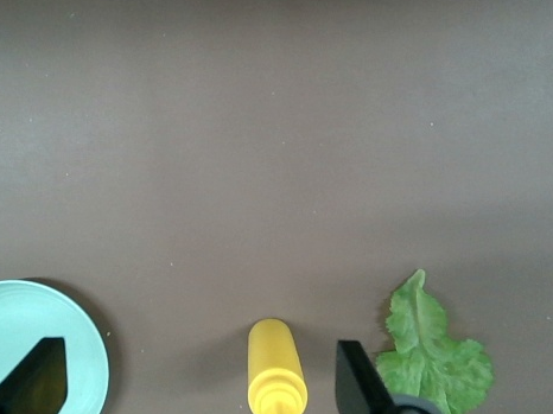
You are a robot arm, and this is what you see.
Check the distance from my fingertips to the green lettuce leaf. Use meters. A rough figure will do. Use a full sentence.
Answer: The green lettuce leaf is located 0.41 metres from the end effector's fingertips.
Is the yellow squeeze bottle left or right of the gripper, and by how much? Use meters. A rough figure will do. Use a full sentence.
Answer: The left-right offset of the yellow squeeze bottle with respect to the end effector is 0.04 metres right.
how far is the yellow squeeze bottle in front of gripper along the direction its pointing
Use meters. A rough figure will do. Use a full sentence.
Answer: In the pointing direction, the distance still to close between the jaws and the yellow squeeze bottle is 0.19 metres.
